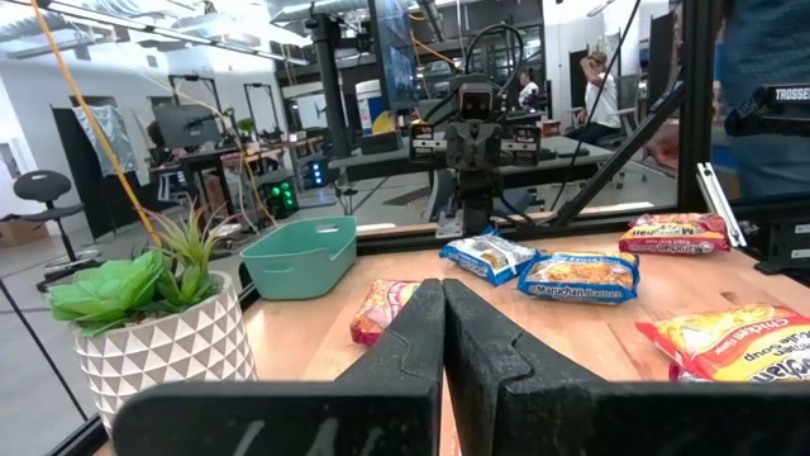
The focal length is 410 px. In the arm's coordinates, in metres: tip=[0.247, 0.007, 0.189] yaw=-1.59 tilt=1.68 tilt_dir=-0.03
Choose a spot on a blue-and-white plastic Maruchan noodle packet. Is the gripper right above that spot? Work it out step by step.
Blue-and-white plastic Maruchan noodle packet: pixel (586, 278)
Going straight down, the gripper lands: below the picture
Gap right in the picture ≈ 0.174 m
Gap up in the picture ≈ 0.353 m
Picture right, in the arm's axes = (cos(yaw), sin(yaw)) = (cos(-1.59), sin(-1.59)) = (-0.019, -1.000)
Picture up, in the arm's axes = (-sin(yaw), cos(yaw)) = (1.000, -0.019)
Move = gap right · picture right + gap up · picture up = 0.174 · (-0.019, -1.000) + 0.353 · (1.000, -0.019) = (0.350, -0.181) m
New position = tip + move = (0.247, 0.007) + (0.350, -0.181) = (0.597, -0.174) m
Length of the move = √(0.350² + (-0.181)²) = 0.394 m
Lined up (within 0.02 m)? 0.394 ≥ 0.02, so no
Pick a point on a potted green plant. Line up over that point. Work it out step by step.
Potted green plant: pixel (149, 309)
Going straight down, the gripper lands: below the picture
Gap right in the picture ≈ -0.233 m
Gap up in the picture ≈ 0.202 m
Picture right, in the arm's axes = (cos(yaw), sin(yaw)) = (cos(-1.59), sin(-1.59)) = (-0.019, -1.000)
Picture up, in the arm's axes = (-sin(yaw), cos(yaw)) = (1.000, -0.019)
Move = gap right · picture right + gap up · picture up = -0.233 · (-0.019, -1.000) + 0.202 · (1.000, -0.019) = (0.206, 0.229) m
New position = tip + move = (0.247, 0.007) + (0.206, 0.229) = (0.453, 0.236) m
Length of the move = √(0.206² + 0.229²) = 0.308 m
Lined up before the move (within 0.02 m)? 0.308 ≥ 0.02, so no
